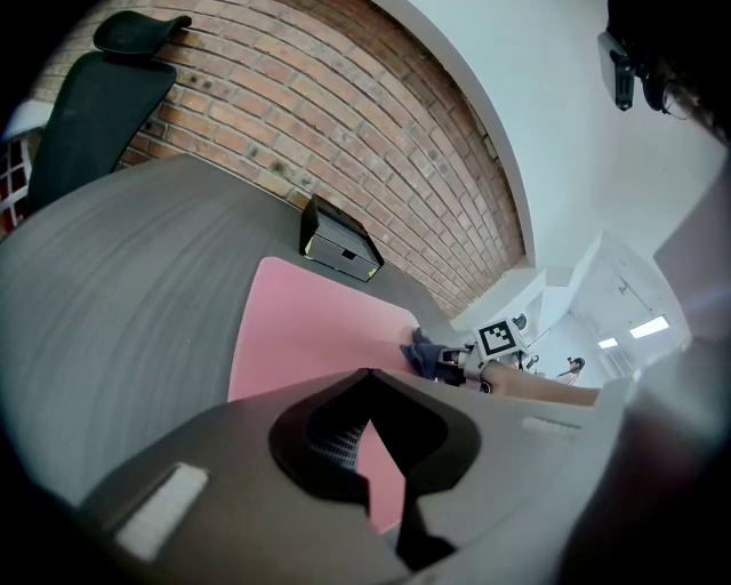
Input: Which is more close to camera, the cloth seen at (x=419, y=354) or the surface at (x=240, y=251)? Format: JSON
Output: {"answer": "surface at (x=240, y=251)"}
Input: How far back from the lens is the surface at (x=246, y=213) (meters)? Format: JSON
Output: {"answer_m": 0.317}
Input: Which one is deeper in the image, the surface at (x=371, y=227) or the black box seen at (x=337, y=240)? Format: JSON
Output: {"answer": "surface at (x=371, y=227)"}
Input: How far from the camera would you say the surface at (x=215, y=229) is (meters)? Format: JSON
Output: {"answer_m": 0.227}
Input: Now determine: the surface at (x=218, y=371) or the surface at (x=391, y=192), which is farther from the camera? Format: JSON
Output: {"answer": "surface at (x=391, y=192)"}
